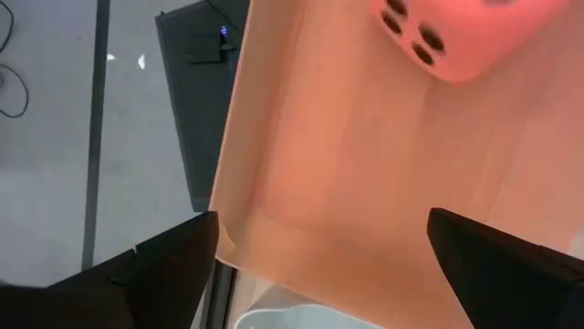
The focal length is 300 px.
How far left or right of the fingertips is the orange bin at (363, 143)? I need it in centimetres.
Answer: right by 4.1 cm
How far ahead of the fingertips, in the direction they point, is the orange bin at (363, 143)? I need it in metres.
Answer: approximately 0.117 m
